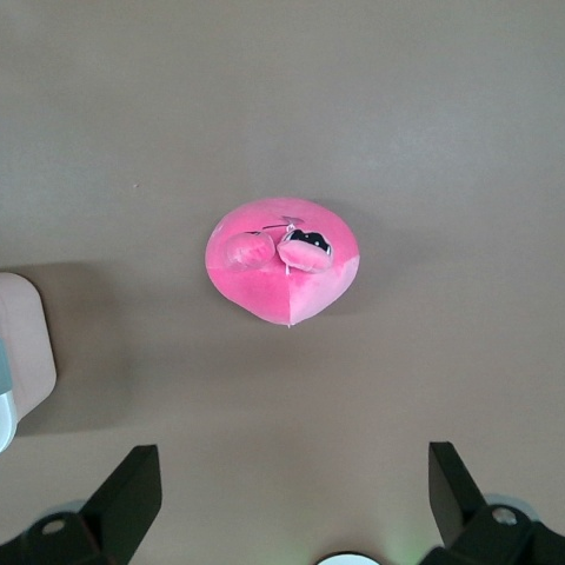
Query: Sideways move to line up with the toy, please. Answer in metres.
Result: 0.031m left
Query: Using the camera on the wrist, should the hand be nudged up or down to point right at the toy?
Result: up
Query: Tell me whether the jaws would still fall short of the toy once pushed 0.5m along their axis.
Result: nope
